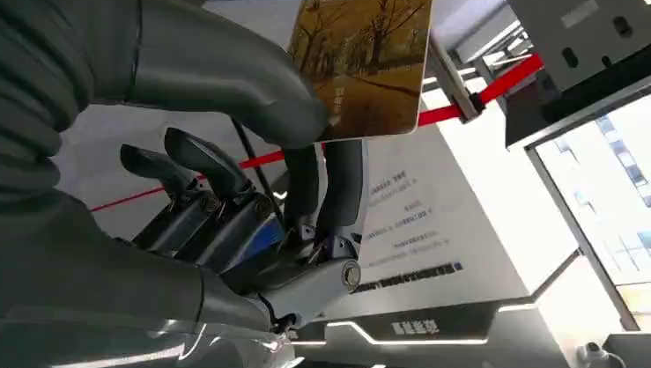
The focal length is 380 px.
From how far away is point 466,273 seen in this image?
131.30 inches

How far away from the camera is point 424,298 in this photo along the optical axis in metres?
3.846

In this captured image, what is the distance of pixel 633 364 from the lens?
2980 millimetres

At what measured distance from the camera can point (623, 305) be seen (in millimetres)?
3474

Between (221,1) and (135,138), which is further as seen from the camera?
(135,138)

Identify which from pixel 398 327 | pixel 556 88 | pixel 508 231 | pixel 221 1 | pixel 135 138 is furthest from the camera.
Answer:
pixel 398 327

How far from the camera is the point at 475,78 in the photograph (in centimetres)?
374.7

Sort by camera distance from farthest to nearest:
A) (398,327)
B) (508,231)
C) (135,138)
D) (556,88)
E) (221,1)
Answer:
(398,327) > (508,231) > (135,138) > (221,1) > (556,88)

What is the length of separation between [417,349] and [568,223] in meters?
2.034

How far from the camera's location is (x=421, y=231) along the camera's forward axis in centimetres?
356.9

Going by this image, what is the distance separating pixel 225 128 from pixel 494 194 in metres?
2.214

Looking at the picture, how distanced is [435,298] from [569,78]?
322.2 cm

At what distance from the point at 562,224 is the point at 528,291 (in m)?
0.968

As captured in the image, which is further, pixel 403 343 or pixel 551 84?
pixel 403 343

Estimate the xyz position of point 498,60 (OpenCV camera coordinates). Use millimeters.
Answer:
(1794, -1289, 3980)

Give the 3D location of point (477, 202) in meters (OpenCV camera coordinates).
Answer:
(1.196, 0.151, 3.025)

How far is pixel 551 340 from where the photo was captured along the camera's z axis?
9.542 ft

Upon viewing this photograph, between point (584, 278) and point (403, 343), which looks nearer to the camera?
point (584, 278)

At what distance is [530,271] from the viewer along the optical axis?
3029 millimetres

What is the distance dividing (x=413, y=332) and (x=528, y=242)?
1.679 m

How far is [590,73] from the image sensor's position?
828 millimetres

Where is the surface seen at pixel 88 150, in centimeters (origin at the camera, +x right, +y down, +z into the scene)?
(-140.2, -19.5, 222.1)

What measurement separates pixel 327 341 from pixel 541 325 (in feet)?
11.716
